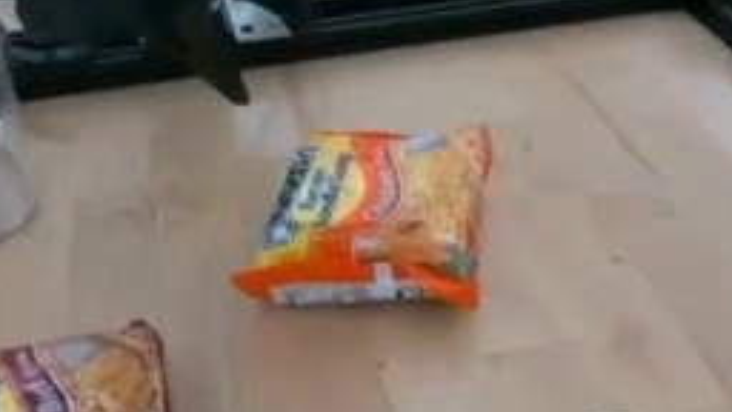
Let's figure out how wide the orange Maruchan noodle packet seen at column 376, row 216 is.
9.9 cm
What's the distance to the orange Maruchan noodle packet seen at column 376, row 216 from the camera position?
44.3 cm
